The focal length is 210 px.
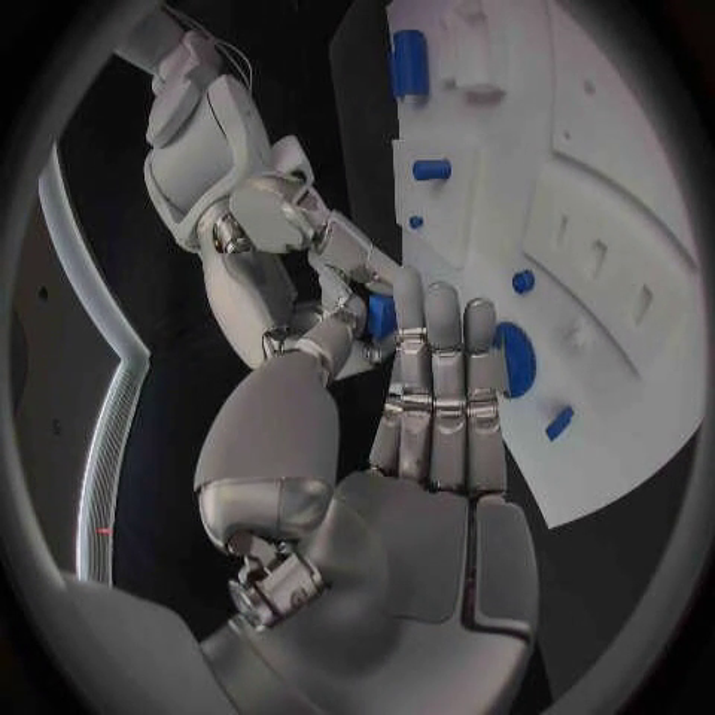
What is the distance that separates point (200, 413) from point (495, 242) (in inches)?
48.73

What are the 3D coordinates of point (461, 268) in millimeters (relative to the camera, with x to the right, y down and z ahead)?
(106, -75, 191)

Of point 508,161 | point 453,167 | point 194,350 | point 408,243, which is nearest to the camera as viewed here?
point 508,161

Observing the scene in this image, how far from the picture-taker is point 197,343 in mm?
1204

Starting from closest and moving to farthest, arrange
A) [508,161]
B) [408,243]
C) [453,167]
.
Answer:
[508,161] < [453,167] < [408,243]

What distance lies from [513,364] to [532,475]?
0.104m

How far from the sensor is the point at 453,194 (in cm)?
15.6

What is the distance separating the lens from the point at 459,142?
0.124 meters

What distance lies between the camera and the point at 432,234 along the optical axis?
20.9cm

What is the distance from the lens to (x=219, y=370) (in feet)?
3.352

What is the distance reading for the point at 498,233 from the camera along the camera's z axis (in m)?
0.134

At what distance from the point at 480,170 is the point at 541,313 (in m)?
0.106

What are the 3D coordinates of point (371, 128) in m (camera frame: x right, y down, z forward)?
(0.021, -0.331, 0.278)

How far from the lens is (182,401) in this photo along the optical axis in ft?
3.013

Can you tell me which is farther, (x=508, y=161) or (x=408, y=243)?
(x=408, y=243)

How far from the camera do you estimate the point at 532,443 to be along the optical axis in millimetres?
149

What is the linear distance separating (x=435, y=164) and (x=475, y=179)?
3.7cm

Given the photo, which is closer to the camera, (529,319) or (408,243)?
(529,319)

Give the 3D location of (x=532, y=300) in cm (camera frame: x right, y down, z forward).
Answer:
(13.2, -3.6, 12.1)

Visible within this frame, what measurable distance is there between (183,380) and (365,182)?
53.93 inches

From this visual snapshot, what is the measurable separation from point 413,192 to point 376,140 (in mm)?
163

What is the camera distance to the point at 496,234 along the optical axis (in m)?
0.136

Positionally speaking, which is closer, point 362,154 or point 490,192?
point 490,192
